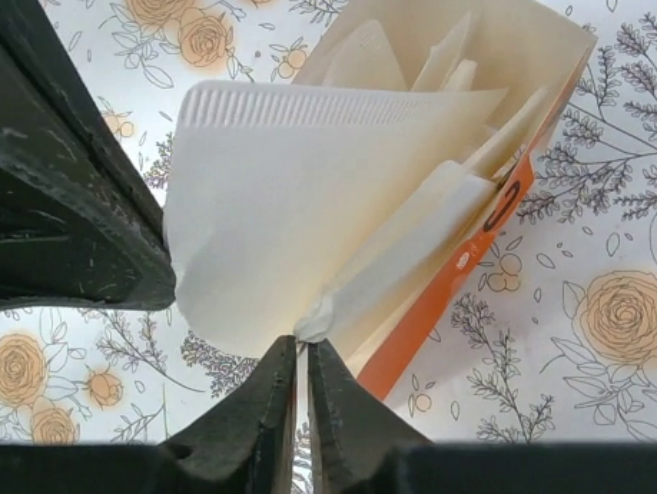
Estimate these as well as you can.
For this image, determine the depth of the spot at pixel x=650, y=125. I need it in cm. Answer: Roughly 24.5 centimeters from the viewpoint.
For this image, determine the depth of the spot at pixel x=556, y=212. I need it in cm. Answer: Roughly 24.8 centimeters from the viewpoint.
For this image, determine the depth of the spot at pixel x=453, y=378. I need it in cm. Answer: Roughly 24.8 centimeters from the viewpoint.
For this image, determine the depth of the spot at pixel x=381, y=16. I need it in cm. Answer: Roughly 14.9 centimeters from the viewpoint.
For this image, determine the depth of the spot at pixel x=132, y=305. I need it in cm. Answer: Roughly 12.1 centimeters from the viewpoint.
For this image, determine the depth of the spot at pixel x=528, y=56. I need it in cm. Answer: Roughly 14.0 centimeters from the viewpoint.
